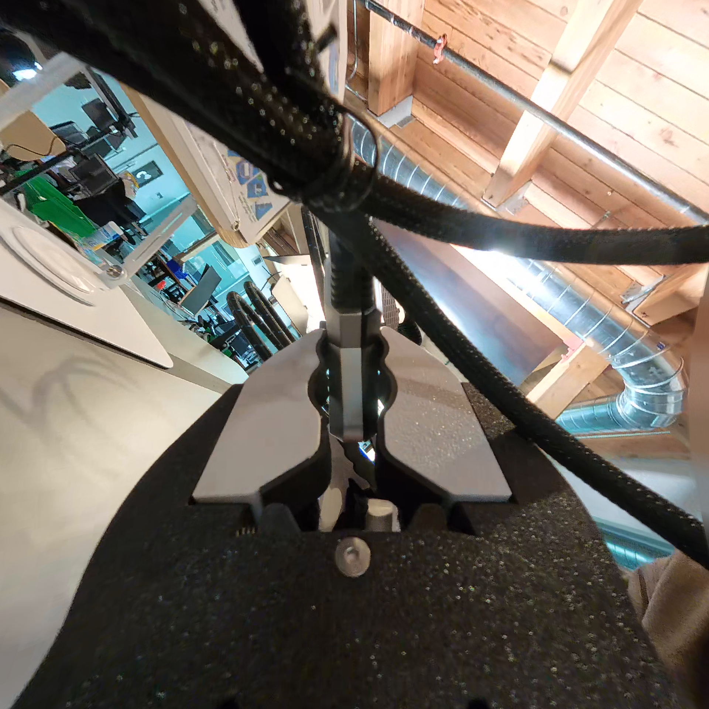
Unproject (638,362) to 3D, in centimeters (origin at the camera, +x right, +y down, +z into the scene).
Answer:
(151.9, 4.0, 159.1)

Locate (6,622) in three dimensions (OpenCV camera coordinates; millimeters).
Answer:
(-94, 72, 80)

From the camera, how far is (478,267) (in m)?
2.435

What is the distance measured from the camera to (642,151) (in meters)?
1.645

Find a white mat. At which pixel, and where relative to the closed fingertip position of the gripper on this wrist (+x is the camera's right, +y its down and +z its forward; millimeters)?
(96, 318), offset (-216, -20, 105)

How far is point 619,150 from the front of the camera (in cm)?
171.4

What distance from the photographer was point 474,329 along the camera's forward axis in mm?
2329

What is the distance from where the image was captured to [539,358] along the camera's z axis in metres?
2.212

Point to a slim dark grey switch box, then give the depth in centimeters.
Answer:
(350, 383), 11.1 centimeters

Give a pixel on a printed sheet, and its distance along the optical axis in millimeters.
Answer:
(230, 173), 343 millimeters

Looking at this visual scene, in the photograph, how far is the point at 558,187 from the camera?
6.880 ft

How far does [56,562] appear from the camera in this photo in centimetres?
10.0

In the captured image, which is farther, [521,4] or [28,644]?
[521,4]

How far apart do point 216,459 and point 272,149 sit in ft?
0.215

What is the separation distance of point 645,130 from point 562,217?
2.090ft

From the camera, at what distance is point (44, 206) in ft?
4.812

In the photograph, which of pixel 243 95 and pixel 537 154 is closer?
pixel 243 95

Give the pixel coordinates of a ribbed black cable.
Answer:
[347,284]

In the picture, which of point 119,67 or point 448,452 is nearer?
point 119,67

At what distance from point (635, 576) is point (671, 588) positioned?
88 mm

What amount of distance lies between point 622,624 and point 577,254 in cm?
6.6
